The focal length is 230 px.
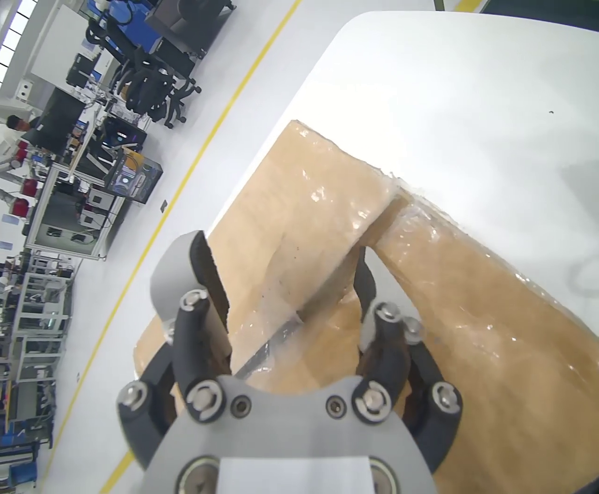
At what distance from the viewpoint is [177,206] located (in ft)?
6.619

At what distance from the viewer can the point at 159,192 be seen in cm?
232.5

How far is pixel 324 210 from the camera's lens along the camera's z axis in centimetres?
13.8

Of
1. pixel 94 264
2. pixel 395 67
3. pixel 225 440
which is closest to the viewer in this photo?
pixel 225 440

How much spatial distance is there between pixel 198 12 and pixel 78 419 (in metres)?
4.868

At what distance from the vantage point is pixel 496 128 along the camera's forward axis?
230mm

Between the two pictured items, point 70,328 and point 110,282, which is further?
point 70,328

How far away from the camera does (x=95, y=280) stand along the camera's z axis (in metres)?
3.054

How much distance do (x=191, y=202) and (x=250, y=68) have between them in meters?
1.233

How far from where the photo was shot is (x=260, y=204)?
0.572 ft

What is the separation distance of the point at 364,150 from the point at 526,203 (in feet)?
0.652

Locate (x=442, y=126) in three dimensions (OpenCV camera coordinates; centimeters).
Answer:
(18.5, -15.1, 26.4)

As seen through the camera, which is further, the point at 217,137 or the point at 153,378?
the point at 217,137

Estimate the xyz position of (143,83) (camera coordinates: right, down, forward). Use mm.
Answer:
(-1471, -1639, 2081)

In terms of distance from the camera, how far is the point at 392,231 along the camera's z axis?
0.450 ft

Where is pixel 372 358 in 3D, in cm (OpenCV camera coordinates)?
(2.8, 3.8, 7.6)

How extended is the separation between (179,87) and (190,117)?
23.02 inches

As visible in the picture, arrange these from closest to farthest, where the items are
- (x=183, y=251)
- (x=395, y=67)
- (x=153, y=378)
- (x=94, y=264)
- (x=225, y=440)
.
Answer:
(x=225, y=440) < (x=153, y=378) < (x=183, y=251) < (x=395, y=67) < (x=94, y=264)

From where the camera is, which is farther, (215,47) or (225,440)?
(215,47)

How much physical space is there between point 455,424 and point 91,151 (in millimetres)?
3264

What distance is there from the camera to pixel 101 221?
8.858ft

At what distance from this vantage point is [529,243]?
7.71 inches

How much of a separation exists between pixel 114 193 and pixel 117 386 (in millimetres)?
1903
